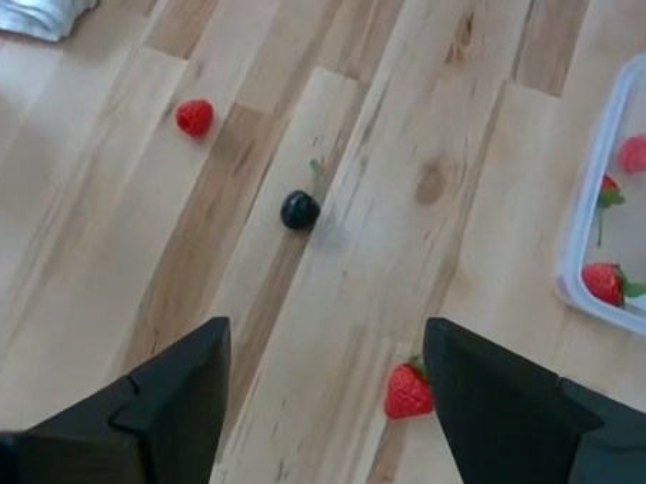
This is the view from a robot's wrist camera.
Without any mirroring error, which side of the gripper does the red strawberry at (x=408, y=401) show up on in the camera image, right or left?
right
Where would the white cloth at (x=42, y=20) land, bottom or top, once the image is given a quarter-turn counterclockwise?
bottom
